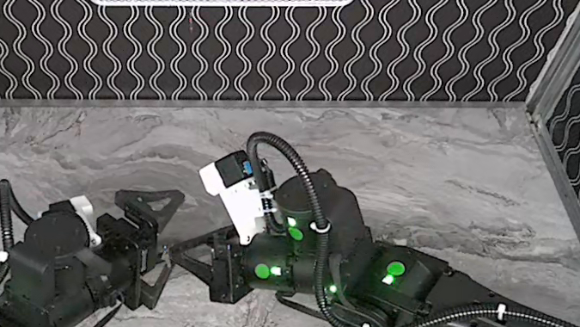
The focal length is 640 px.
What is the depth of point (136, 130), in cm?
119.0
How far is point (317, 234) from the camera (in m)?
0.557
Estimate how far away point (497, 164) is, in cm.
114.6
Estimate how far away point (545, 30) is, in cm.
113.0
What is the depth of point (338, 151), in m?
1.158
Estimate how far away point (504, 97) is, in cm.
125.5
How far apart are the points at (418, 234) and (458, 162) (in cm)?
18.8
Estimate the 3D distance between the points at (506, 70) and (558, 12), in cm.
13.6
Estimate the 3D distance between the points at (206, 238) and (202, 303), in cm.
33.4
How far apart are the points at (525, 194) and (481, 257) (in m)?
0.160
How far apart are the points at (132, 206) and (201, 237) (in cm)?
8.0
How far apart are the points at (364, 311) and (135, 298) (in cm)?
25.8
